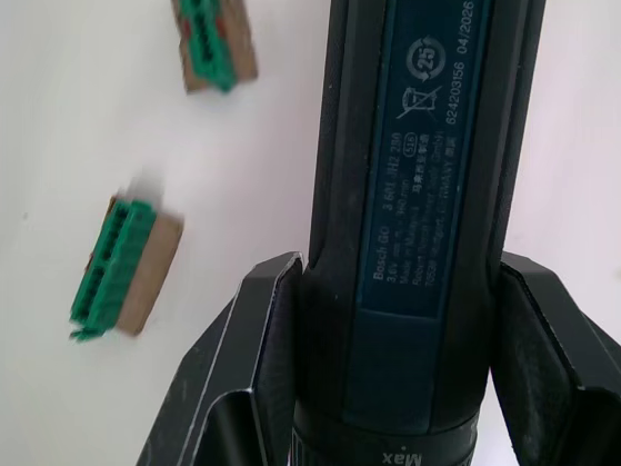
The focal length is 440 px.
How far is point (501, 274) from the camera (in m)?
0.08
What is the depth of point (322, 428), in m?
0.08
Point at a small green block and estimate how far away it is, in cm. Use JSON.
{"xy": [127, 227], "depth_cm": 14.7}
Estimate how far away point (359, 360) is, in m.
0.08
